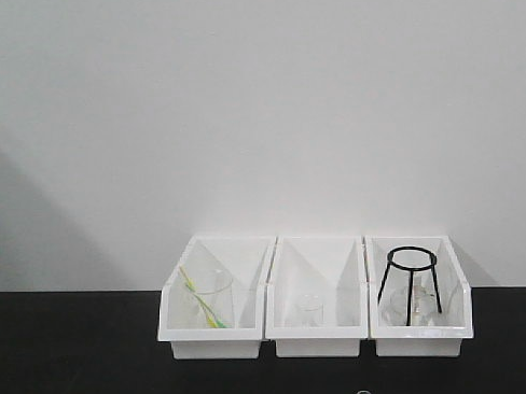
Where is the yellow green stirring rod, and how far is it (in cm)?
(212, 317), 90.6 cm
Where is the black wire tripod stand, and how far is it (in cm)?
(412, 257), 98.3 cm
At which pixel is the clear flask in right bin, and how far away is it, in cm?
(411, 304), 89.6 cm
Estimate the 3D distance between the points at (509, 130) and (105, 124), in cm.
68.7
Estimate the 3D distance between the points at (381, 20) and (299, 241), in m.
0.400
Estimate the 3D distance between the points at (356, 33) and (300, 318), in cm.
47.6
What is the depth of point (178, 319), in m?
0.831
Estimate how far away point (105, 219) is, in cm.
96.8
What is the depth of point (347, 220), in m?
0.969
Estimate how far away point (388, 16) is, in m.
0.831
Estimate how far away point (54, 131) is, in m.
0.892
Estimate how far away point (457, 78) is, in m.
0.871
